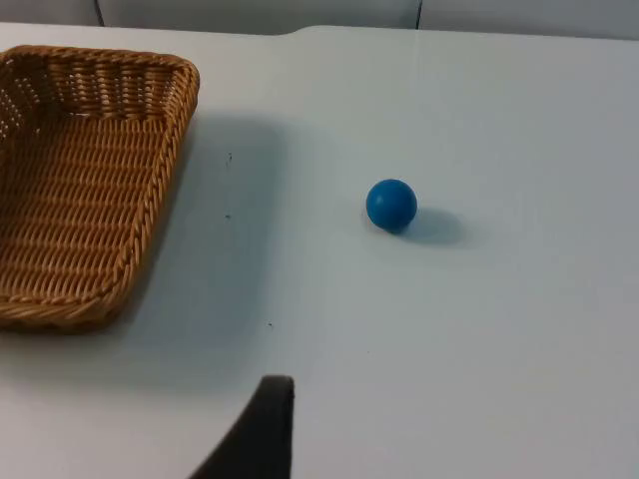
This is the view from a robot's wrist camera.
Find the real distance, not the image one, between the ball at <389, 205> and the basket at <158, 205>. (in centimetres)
roughly 17.7 centimetres
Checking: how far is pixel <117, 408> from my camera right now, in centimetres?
Approximately 40.2 centimetres.
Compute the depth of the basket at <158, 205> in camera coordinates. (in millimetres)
Approximately 444 millimetres.
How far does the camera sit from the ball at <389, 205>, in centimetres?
Close to 48.2 centimetres.
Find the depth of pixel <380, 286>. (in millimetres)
I'd estimate 469 millimetres.
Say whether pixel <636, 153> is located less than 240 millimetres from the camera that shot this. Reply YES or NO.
NO
